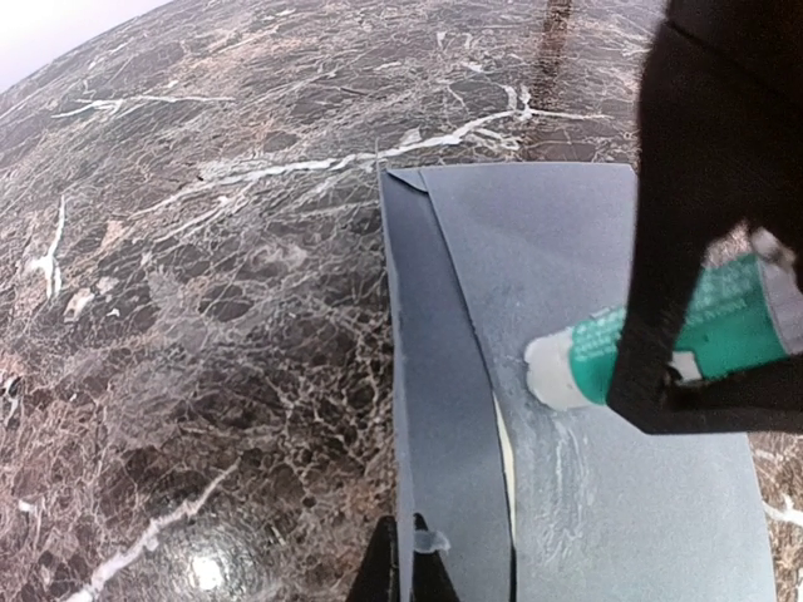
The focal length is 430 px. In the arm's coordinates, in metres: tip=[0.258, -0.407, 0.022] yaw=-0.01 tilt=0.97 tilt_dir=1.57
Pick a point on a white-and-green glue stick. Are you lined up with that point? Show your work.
White-and-green glue stick: pixel (743, 325)
Spot straight below the gripper: (402, 532)
Error right in the picture ≈ 0.059 m
Error up in the picture ≈ 0.023 m
Picture right, in the arm's axes = (cos(yaw), sin(yaw)) = (cos(-0.01), sin(-0.01)) = (1.000, -0.010)
Picture up, in the arm's axes = (-sin(yaw), cos(yaw)) = (0.010, 1.000)
Move = error right · picture right + error up · picture up = 0.059 · (1.000, -0.010) + 0.023 · (0.010, 1.000) = (0.059, 0.022) m
Goal = tip + move = (0.258, -0.407) + (0.059, 0.022) = (0.317, -0.385) m
Length of the move = √(0.059² + 0.022²) = 0.063 m
Lined up (within 0.02 m)? 0.063 ≥ 0.02, so no
